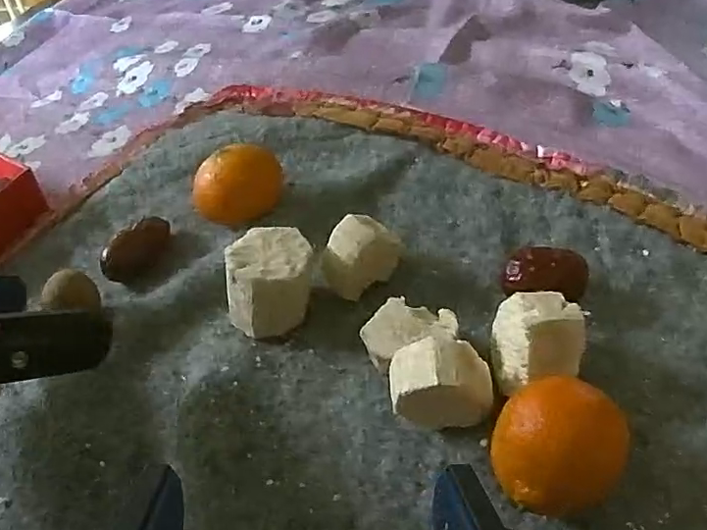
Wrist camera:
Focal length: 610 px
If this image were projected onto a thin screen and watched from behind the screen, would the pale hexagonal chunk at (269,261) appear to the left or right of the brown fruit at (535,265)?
right
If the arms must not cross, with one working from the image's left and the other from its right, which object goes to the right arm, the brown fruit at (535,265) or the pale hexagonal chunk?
the brown fruit
